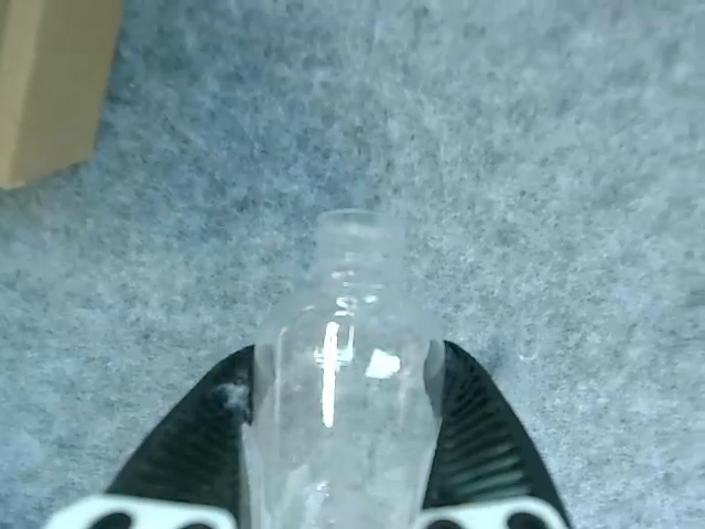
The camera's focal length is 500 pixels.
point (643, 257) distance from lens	16 centimetres
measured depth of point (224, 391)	10 centimetres
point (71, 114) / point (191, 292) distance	6 centimetres
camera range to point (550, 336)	17 centimetres
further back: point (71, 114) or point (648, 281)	point (648, 281)
